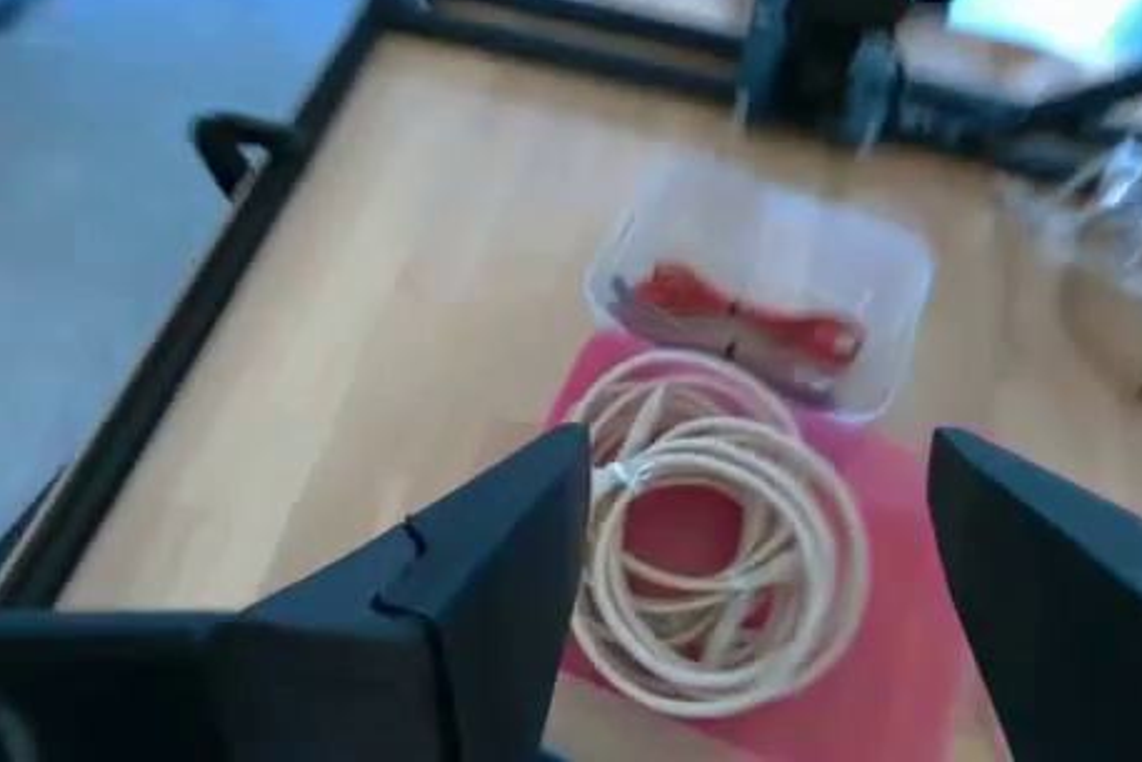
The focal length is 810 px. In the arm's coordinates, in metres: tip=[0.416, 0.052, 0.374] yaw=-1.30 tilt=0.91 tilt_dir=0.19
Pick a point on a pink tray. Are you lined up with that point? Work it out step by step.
Pink tray: pixel (878, 710)
Spot straight below the gripper: (628, 729)
Error right in the image ≈ 0.130 m
Error up in the image ≈ 0.009 m
Image right, in the arm's axes = (cos(yaw), sin(yaw)) = (cos(-1.30), sin(-1.30)) = (0.267, -0.964)
Image up, in the arm's axes = (-sin(yaw), cos(yaw)) = (0.964, 0.267)
Move = error right · image right + error up · image up = 0.130 · (0.267, -0.964) + 0.009 · (0.964, 0.267) = (0.043, -0.123) m
Target = tip + move = (0.416, 0.052) + (0.043, -0.123) = (0.459, -0.071) m
Length of the move = √(0.043² + (-0.123)²) = 0.130 m
Lined up (within 0.02 m)? 0.130 ≥ 0.02, so no
